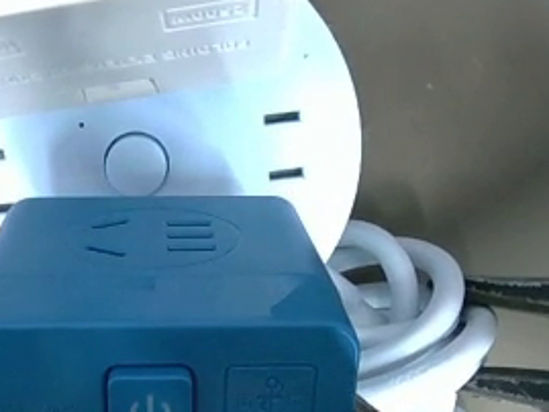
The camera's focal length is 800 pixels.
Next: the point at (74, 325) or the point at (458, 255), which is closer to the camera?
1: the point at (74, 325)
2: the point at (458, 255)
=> 1
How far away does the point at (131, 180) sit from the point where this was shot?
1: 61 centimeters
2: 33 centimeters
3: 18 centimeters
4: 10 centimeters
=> 3
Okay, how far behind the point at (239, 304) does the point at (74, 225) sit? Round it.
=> 3 centimeters.
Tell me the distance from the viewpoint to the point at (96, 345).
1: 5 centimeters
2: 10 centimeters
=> 2
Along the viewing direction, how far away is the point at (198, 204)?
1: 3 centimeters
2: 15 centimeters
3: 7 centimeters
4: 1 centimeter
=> 2
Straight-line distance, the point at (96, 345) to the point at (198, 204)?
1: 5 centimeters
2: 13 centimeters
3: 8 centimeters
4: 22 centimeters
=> 1
